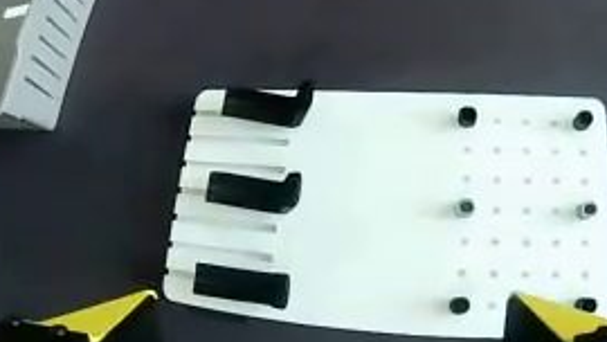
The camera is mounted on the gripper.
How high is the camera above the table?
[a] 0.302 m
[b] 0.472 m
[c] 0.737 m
a
